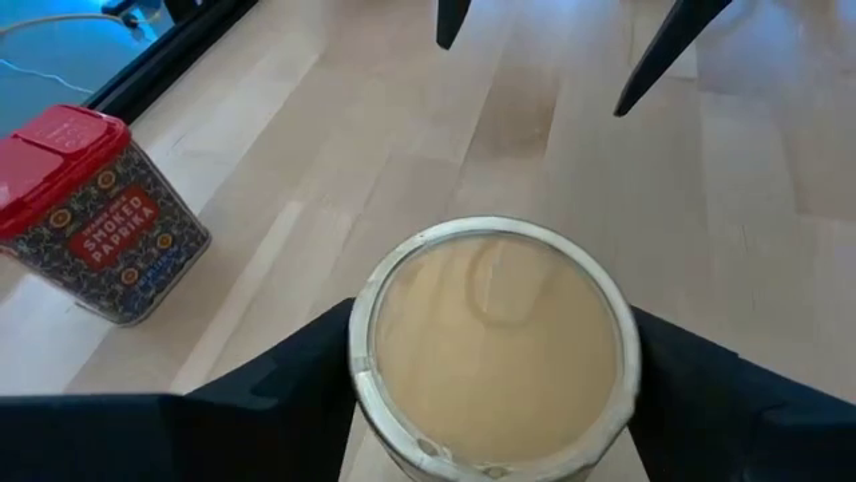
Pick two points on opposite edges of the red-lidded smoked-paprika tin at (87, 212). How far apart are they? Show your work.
Actual span: about 6.3 cm
Opposite edges: (36, 273), (141, 150)
Span in pixels = sqrt((141 - 36)^2 + (273 - 150)^2) = 162 px
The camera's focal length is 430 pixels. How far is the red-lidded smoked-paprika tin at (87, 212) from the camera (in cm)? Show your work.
Depth = focal length * actual span / span in pixels = 430 * 6.3 / 162 = 16.7 cm
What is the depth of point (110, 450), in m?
0.036
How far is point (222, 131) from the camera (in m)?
0.298
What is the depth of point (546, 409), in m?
0.078
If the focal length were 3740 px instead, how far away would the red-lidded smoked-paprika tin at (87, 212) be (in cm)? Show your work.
Depth = focal length * actual span / span in pixels = 3740 * 6.3 / 162 = 145.4 cm
